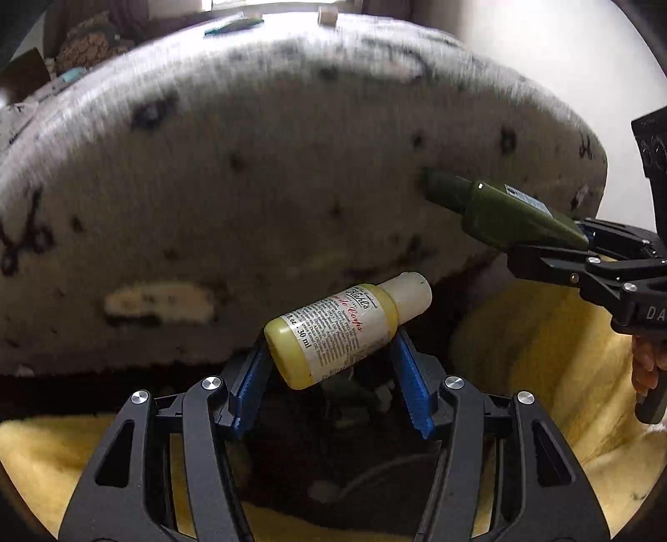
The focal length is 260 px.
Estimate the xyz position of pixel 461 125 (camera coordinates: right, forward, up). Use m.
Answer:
(0.085, 0.137, 0.096)

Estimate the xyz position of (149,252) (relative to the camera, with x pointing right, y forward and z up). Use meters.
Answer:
(-0.101, 0.114, 0.009)

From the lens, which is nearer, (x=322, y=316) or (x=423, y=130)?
(x=322, y=316)

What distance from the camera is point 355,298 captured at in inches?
4.08

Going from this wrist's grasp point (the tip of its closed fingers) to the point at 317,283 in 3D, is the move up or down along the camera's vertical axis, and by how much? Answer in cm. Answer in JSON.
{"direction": "up", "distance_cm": 2.4}

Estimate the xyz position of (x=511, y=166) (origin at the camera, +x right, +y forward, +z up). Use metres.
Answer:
(0.153, 0.170, 0.088)

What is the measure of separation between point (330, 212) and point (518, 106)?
19.8 cm

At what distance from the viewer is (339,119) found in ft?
0.375

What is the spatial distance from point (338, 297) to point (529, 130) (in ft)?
0.741

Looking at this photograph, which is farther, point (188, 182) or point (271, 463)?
point (271, 463)

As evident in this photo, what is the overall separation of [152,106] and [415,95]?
14.7cm

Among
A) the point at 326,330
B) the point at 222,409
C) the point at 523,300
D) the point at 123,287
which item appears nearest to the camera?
the point at 222,409

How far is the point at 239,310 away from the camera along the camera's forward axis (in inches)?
7.18

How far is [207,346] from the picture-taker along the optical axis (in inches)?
7.66

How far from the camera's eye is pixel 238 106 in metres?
0.098

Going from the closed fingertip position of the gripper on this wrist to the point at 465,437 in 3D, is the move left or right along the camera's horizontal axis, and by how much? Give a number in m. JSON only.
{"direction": "right", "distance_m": 0.033}

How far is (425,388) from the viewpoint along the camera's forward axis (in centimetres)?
7.2

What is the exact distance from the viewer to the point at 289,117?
0.351 ft

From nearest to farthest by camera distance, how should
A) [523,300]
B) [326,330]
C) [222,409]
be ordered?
[222,409], [326,330], [523,300]

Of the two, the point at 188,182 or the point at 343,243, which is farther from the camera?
the point at 343,243

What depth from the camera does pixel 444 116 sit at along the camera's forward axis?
13.1 cm

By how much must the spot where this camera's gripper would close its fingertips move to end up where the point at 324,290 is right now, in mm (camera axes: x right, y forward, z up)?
(-8, 78, 17)

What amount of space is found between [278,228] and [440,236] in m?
0.140

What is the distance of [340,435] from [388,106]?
1.489ft

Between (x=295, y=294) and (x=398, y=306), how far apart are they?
10.4 centimetres

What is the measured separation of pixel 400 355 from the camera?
0.097 meters

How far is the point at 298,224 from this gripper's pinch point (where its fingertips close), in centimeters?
6.4
